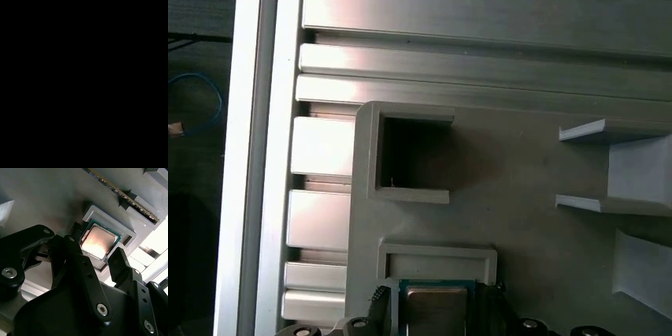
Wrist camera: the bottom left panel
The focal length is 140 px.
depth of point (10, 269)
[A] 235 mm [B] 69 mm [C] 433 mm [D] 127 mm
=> B
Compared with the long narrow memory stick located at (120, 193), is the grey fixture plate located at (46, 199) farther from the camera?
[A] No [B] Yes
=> B
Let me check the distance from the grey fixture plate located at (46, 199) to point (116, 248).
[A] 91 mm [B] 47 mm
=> A
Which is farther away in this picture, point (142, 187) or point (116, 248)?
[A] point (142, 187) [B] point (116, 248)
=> B
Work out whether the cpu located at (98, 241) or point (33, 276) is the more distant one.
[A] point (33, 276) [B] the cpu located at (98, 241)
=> A
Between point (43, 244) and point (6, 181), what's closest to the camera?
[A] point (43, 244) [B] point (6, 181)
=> A
